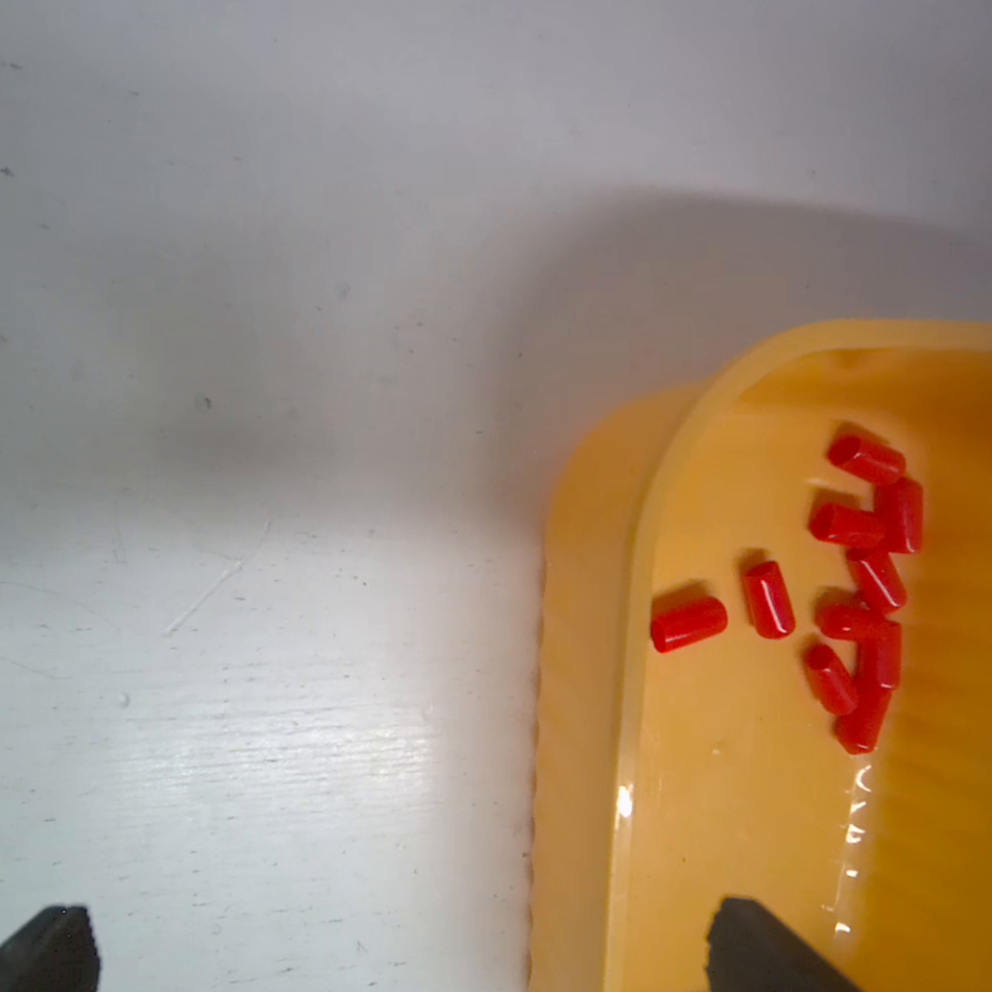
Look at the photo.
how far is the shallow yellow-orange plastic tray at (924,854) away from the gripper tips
23.0cm.
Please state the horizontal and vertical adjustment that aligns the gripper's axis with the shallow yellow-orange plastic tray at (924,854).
Right: 18.3cm / down: 9.9cm.
